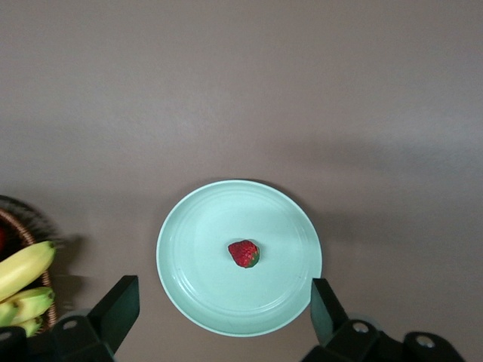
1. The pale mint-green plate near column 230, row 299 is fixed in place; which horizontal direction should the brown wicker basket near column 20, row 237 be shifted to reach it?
right
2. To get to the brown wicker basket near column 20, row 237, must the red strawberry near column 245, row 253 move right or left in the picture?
left
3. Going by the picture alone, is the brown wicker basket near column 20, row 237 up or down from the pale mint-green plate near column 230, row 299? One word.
up
